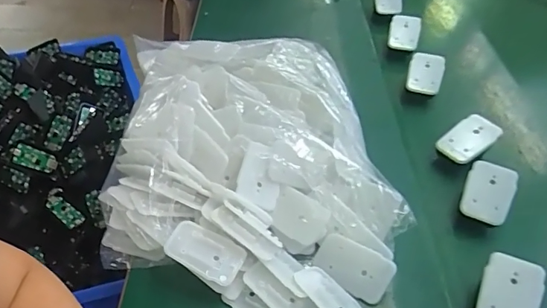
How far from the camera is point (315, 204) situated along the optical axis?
44.1 centimetres

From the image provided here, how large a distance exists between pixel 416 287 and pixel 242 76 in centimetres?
29.4

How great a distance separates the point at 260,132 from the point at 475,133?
25.1 cm

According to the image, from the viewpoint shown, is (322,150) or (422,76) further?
(422,76)

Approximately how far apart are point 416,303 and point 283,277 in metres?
0.134

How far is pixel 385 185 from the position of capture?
447 millimetres

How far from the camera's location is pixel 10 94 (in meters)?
0.755

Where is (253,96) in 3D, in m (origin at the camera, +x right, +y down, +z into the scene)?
(-0.024, -0.064, 0.510)

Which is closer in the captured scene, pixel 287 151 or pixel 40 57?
pixel 287 151

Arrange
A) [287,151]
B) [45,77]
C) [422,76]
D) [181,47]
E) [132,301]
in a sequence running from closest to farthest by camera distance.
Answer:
[132,301], [287,151], [181,47], [422,76], [45,77]

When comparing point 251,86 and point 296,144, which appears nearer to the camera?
point 296,144

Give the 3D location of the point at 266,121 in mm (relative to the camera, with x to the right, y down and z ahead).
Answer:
(-9, -33, 482)

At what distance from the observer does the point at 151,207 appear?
417 millimetres

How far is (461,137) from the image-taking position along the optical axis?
0.547 m

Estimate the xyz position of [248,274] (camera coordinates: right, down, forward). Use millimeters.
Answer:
(-23, 111, 400)

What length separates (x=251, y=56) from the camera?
0.548 metres

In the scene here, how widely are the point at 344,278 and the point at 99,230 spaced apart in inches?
17.10

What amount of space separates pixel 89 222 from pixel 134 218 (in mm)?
318

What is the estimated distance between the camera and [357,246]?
16.76 inches

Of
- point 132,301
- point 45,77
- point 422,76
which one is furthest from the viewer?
point 45,77

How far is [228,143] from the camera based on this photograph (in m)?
0.472

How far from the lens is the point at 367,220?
0.430 metres

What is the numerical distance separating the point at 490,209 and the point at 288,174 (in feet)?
0.674
